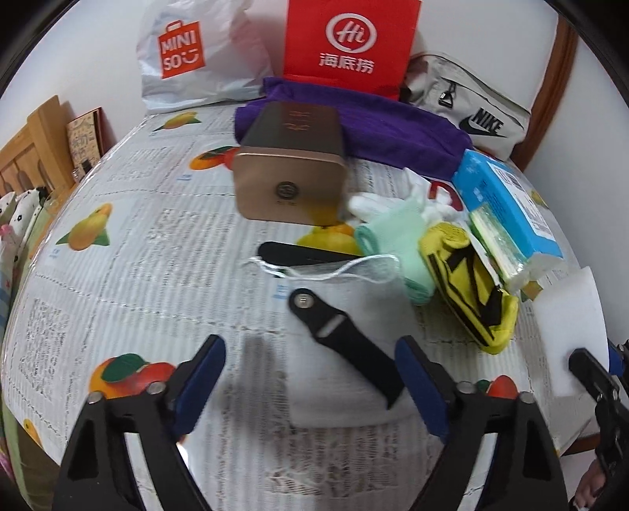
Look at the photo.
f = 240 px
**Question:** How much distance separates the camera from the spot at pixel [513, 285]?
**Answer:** 144 mm.

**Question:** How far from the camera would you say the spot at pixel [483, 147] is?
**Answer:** 384 mm.

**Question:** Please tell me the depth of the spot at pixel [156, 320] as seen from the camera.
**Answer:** 135 mm.

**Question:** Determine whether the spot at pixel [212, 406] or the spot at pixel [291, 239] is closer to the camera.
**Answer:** The spot at pixel [212, 406].

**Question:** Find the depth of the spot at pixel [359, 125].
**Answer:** 313 mm.

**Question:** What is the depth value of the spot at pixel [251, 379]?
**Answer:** 126 mm.

